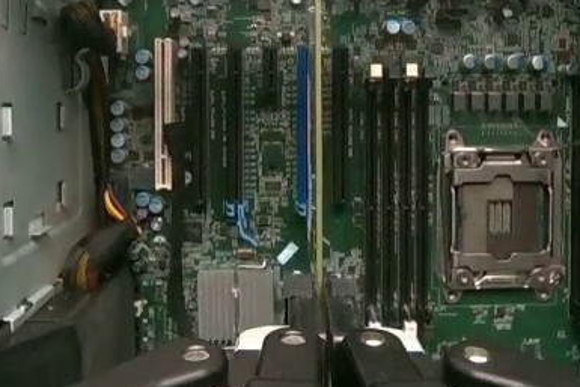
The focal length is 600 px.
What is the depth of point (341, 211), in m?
0.351
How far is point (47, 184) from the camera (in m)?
0.273
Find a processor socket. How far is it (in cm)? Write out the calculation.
Location: (500, 193)
Opposite edges: (500, 146), (500, 288)
Size in the image = 288 − 146 = 142 px
Real size ≈ 8.4 cm
Distance = focal length × real size / size in the image = 600 × 8.4 / 142 = 35.5 cm
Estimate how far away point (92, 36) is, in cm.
28.2
